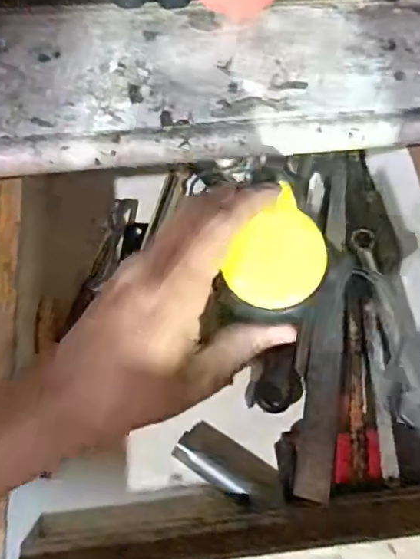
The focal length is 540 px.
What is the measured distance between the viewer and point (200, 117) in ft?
1.246

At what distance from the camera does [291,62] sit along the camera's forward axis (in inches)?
15.60

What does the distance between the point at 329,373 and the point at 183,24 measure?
0.298 meters

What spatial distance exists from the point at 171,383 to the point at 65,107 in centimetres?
21.5

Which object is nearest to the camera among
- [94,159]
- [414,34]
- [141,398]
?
[141,398]

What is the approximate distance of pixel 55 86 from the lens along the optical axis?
1.249ft

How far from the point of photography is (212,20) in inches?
16.34

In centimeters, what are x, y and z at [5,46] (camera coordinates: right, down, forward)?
(-15.7, -17.9, 39.2)

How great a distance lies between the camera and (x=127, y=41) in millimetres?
400

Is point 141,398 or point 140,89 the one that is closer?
point 141,398

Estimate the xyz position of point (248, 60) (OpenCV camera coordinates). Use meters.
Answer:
(0.029, -0.168, 0.397)

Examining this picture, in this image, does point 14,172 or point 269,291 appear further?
point 14,172

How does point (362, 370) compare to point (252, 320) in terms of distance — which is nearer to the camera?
point (252, 320)

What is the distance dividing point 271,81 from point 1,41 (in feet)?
0.686

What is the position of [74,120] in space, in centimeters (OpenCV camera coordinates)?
(-9.7, -11.4, 37.0)

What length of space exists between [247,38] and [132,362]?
0.273 meters

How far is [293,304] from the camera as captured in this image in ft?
0.971

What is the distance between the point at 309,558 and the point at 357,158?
340 millimetres

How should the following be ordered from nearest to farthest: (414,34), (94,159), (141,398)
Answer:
(141,398) → (94,159) → (414,34)

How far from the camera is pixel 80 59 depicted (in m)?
0.391

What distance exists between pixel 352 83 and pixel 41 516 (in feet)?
1.274

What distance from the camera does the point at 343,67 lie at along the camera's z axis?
398 mm

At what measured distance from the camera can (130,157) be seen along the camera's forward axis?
0.373m
